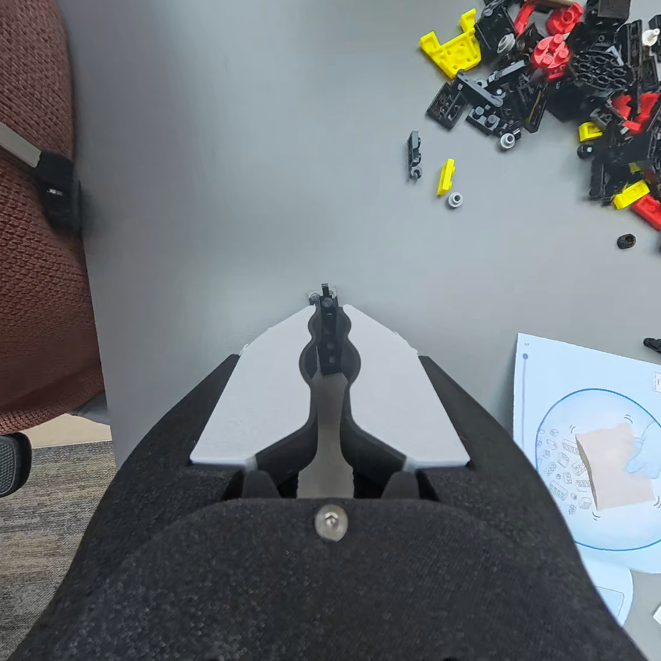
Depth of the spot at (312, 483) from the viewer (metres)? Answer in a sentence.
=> Looking through the camera, the spot at (312, 483) is about 0.165 m away.
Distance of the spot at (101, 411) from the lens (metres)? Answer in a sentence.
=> In camera coordinates, the spot at (101, 411) has a depth of 0.287 m.
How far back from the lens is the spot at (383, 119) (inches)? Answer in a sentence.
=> The camera sees the spot at (383, 119) at a depth of 6.0 in.
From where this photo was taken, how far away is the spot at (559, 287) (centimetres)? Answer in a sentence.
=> The distance from the camera to the spot at (559, 287) is 15.9 cm.
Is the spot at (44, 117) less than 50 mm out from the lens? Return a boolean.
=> False
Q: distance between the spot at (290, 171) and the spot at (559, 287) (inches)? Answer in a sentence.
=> The spot at (290, 171) and the spot at (559, 287) sit about 6.5 in from each other.
